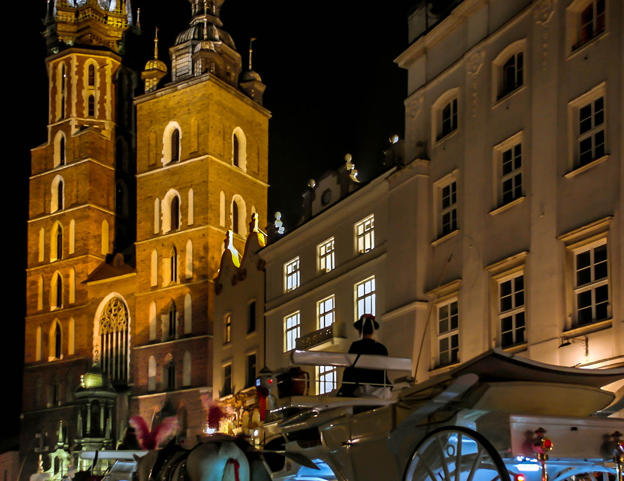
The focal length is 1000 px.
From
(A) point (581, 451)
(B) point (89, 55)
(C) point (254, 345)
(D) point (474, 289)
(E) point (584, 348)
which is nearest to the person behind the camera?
(A) point (581, 451)

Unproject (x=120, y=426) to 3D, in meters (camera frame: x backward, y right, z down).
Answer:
(-56.88, -10.92, 10.56)

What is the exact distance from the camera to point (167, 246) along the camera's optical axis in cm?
5624

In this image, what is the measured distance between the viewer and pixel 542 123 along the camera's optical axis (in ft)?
69.6

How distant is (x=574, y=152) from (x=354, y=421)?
1257 cm

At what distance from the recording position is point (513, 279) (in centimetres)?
2150

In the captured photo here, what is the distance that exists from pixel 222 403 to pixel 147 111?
24099 mm

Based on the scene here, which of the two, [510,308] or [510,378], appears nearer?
[510,378]

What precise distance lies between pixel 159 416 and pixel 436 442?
44.9 metres

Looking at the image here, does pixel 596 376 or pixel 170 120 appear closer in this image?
pixel 596 376

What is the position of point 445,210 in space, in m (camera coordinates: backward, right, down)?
(-24.74, 3.26, -0.75)

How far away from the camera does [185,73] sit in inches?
2303

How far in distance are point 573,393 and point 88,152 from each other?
193 feet

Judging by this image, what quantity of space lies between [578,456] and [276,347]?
26.7m

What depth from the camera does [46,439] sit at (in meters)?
61.6

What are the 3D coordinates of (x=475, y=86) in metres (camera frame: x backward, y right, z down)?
(-23.94, 3.86, -3.65)

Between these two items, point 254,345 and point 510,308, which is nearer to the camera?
point 510,308

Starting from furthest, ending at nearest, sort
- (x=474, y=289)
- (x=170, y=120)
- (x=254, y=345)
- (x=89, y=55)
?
(x=89, y=55)
(x=170, y=120)
(x=254, y=345)
(x=474, y=289)

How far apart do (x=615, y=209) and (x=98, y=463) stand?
1031 cm

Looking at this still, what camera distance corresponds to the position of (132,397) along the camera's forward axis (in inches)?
2189

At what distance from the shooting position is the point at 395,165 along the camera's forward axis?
88.0 ft

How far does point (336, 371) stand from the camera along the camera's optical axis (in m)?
28.2

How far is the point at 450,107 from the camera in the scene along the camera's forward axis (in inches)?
996
